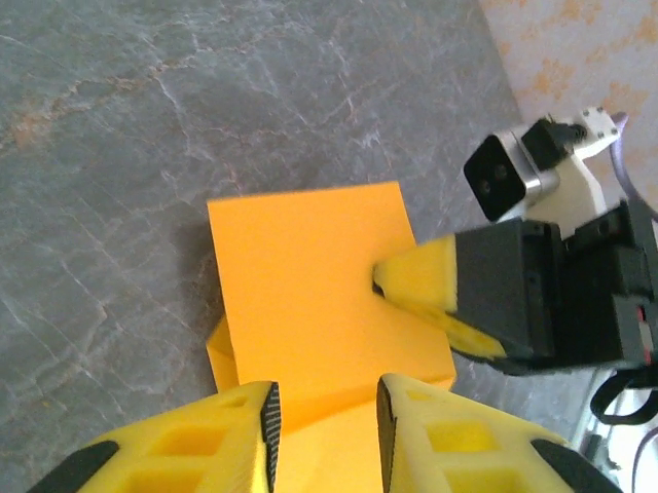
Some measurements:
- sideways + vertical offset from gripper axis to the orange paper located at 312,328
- 0.007 metres to the left, then 0.032 metres down.
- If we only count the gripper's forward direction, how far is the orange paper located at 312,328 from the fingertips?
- 0.068 metres.
